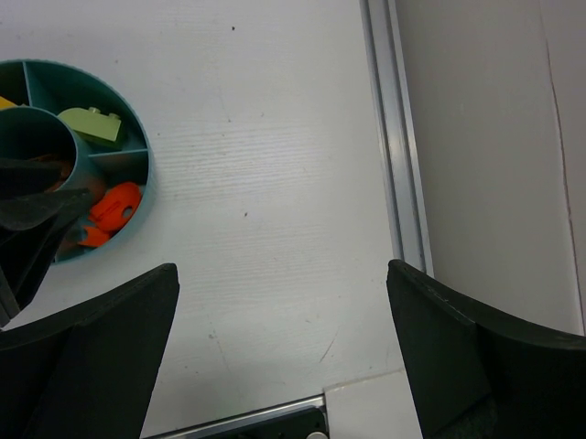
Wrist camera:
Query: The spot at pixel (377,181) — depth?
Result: About 43 centimetres
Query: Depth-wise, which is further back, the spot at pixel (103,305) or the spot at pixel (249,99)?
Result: The spot at pixel (249,99)
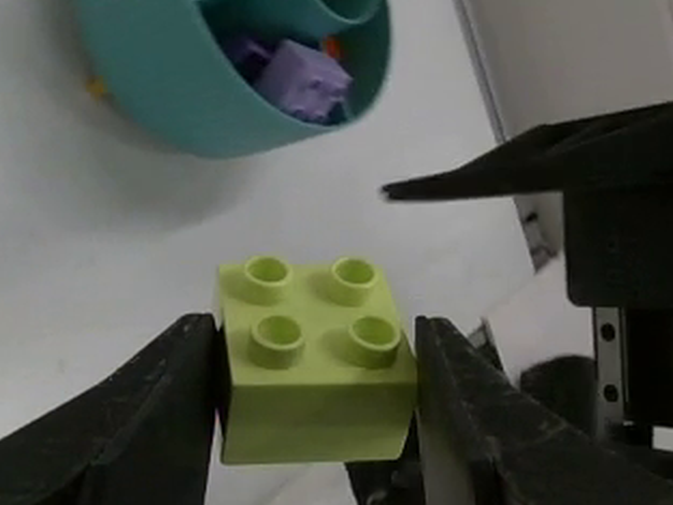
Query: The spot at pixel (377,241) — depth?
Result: About 57 centimetres
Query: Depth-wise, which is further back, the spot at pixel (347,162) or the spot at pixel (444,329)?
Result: The spot at pixel (347,162)
